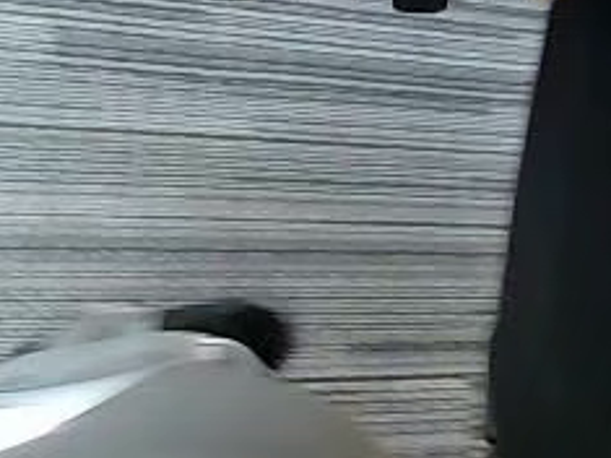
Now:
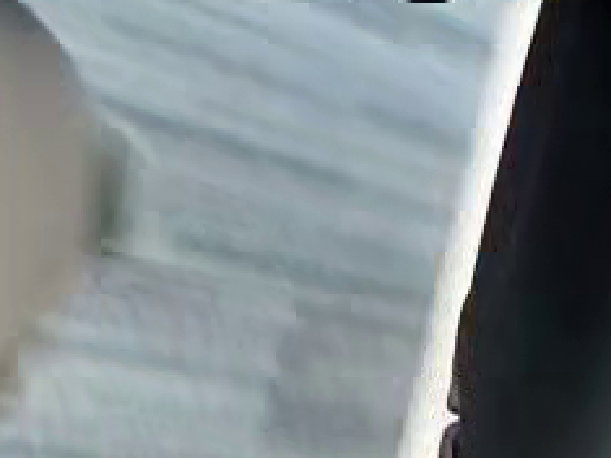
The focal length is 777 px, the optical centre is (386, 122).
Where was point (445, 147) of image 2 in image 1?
hidden
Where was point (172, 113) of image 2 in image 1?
[310, 241]
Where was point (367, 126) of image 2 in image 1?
[480, 197]
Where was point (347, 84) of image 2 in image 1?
[451, 166]
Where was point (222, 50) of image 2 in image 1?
[335, 173]
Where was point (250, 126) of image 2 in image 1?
[378, 231]
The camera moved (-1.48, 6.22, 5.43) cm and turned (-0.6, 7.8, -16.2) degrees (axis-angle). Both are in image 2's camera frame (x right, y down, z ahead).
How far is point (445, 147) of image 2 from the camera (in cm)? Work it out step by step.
Same point in image 1: hidden, so can't triangulate
Estimated depth ≈ 64.9 cm
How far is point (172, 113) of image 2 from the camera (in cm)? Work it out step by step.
Same point in image 1: (310, 241)
Lens distortion: small
Corrected for the turn = (310, 241) rotated by (0.6, -7.8, 16.2) degrees = (173, 194)
Disparity in y = 194 − 113 = 81 px
Pixels from centre = 194 − 122 = 72 px
Depth = (focal length × move down − pixels from centre × move ahead) ÷ disparity = (777 × 6.22 − 72 × 5.43) ÷ 81 = (4832.94 − 390.96) ÷ 81 = 4441.98 ÷ 81 = 54.8 cm
